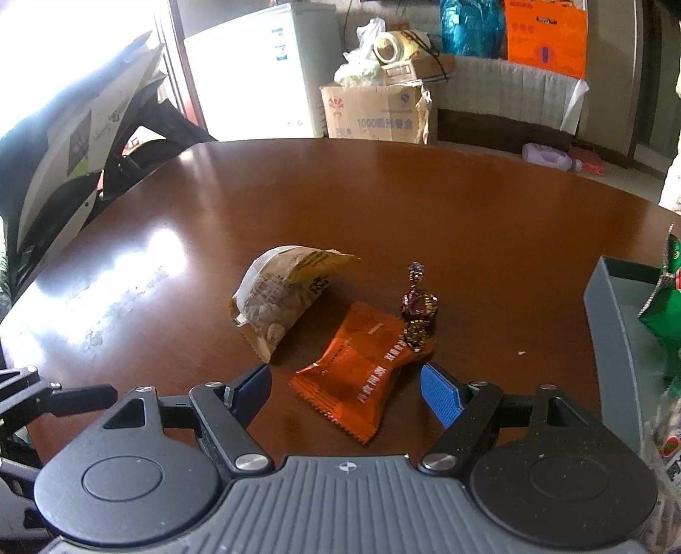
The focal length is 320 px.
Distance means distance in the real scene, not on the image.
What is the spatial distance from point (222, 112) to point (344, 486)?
231.6 centimetres

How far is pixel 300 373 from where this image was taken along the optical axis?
0.587ft

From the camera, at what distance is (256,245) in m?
0.291

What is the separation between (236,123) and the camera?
6.058ft

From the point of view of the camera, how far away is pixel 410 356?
0.175m

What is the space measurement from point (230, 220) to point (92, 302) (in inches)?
7.57

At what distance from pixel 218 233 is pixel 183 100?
91.78 inches

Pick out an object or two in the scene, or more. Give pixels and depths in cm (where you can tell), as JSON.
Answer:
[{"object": "orange snack packet", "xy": [358, 373], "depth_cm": 16.6}, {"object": "grey tray", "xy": [609, 337], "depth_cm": 14.2}, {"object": "dark foil-wrapped candy", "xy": [417, 309], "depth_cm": 19.4}, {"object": "green snack bag", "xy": [664, 307]}]

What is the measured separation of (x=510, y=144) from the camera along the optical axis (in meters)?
1.419

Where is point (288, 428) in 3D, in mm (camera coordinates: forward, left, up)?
(165, 33, -80)

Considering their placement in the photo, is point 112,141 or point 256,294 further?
point 112,141

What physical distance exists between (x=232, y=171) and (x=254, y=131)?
1686mm

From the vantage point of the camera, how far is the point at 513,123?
4.386ft

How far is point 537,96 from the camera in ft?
3.777

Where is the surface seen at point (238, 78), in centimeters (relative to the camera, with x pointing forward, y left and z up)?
(157.0, 67.8, 130.7)

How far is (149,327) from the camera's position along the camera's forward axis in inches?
9.20
